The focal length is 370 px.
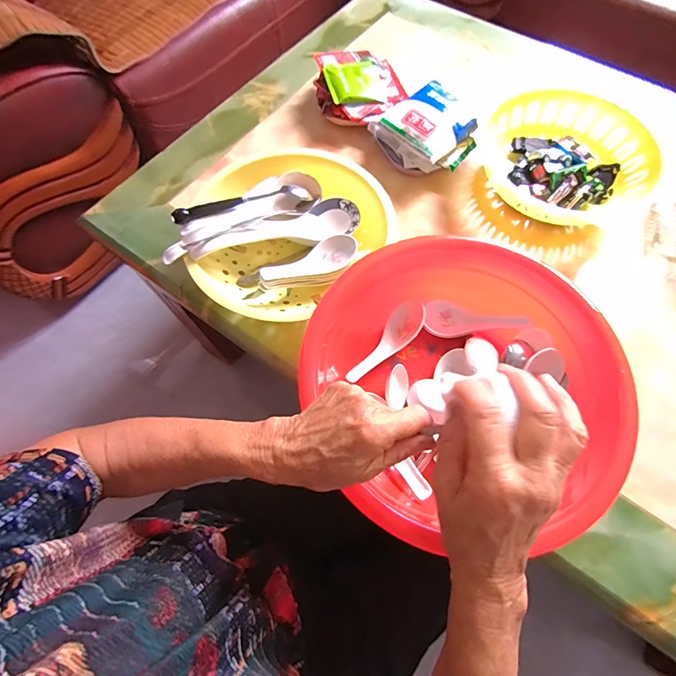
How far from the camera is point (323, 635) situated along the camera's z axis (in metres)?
0.41

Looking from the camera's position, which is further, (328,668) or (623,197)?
(623,197)

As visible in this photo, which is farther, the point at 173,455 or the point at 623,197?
the point at 623,197

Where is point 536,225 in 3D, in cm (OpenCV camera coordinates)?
(28.9, -16.3, 53.5)

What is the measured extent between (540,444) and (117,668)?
0.26m

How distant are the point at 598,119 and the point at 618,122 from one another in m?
0.03

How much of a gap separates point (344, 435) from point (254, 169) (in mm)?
397

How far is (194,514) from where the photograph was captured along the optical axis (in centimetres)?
43.5

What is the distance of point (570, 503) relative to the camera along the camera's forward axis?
310 millimetres

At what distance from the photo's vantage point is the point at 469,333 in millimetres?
441

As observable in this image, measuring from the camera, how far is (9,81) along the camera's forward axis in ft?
2.22

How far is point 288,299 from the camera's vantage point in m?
0.48

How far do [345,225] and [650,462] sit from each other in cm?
45.2

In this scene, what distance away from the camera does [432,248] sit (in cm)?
40.7

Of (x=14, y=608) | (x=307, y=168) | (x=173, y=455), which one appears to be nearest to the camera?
(x=14, y=608)

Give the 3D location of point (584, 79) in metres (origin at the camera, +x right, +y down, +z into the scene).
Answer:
(0.437, -0.458, 0.652)

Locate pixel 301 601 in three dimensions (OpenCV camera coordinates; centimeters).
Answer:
(-4.3, 31.3, 43.6)

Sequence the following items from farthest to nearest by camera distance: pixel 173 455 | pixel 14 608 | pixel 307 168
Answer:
1. pixel 307 168
2. pixel 173 455
3. pixel 14 608

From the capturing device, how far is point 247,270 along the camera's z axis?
0.50m

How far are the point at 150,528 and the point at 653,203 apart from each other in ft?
2.47

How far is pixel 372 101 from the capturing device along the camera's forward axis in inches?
22.70

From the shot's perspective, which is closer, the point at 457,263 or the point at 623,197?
the point at 457,263

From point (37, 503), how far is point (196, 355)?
78.8 centimetres
